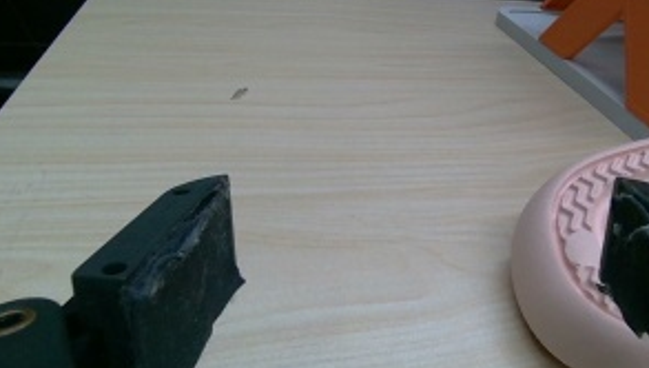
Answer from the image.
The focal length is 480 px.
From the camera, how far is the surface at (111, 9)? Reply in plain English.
Around 37.2 cm.
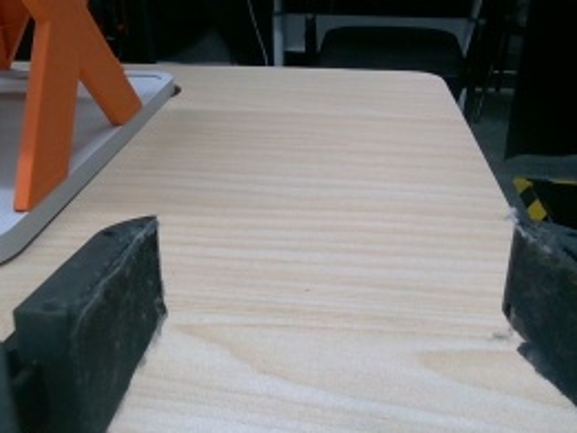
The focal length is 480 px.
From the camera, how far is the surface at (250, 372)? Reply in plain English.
Around 16.1 cm.
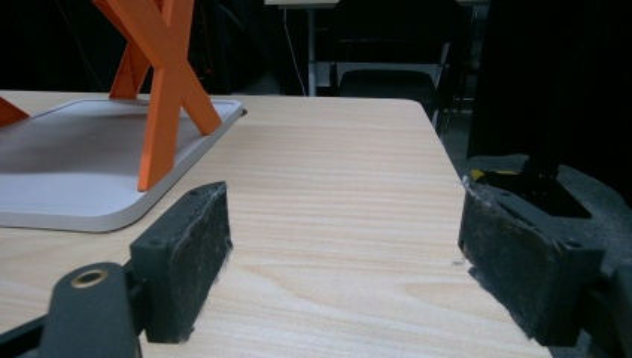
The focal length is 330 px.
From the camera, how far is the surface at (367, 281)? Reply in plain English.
Around 17.1 cm.
